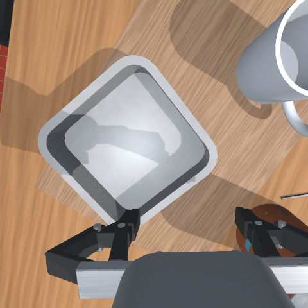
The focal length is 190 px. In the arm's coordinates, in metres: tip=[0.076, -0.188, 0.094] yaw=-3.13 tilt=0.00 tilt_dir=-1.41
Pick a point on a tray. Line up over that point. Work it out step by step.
Tray: at (128, 142)
Where the gripper would land: (183, 182)
Gap right in the picture ≈ -0.059 m
Gap up in the picture ≈ 0.047 m
Picture right, in the arm's axes = (cos(yaw), sin(yaw)) = (cos(-3.13), sin(-3.13)) = (-1.000, -0.012)
Picture up, in the arm's axes = (-sin(yaw), cos(yaw)) = (0.012, -1.000)
Move = gap right × picture right + gap up × picture up = -0.059 × (-1.000, -0.012) + 0.047 × (0.012, -1.000) = (0.060, -0.046) m
New position = tip + move = (0.076, -0.188) + (0.060, -0.046) = (0.136, -0.234) m
Distance to move = √(0.060² + (-0.046)²) = 0.076 m
Lined up before moving (within 0.02 m)? 0.076 ≥ 0.02, so no
